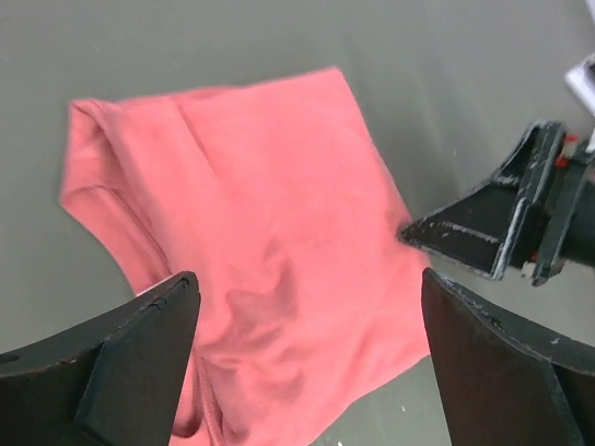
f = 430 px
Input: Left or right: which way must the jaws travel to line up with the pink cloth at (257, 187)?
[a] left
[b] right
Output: a
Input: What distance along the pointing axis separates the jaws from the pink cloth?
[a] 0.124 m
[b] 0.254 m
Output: a
